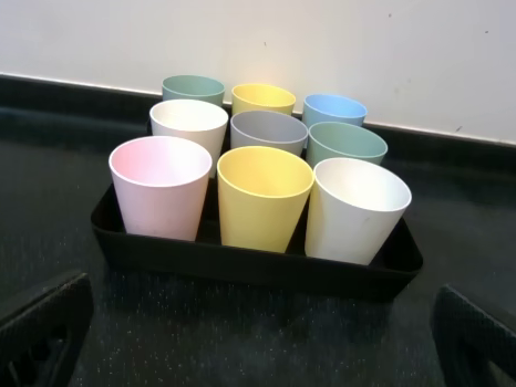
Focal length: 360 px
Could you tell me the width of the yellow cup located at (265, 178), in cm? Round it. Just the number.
6
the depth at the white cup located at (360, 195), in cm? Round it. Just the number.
31
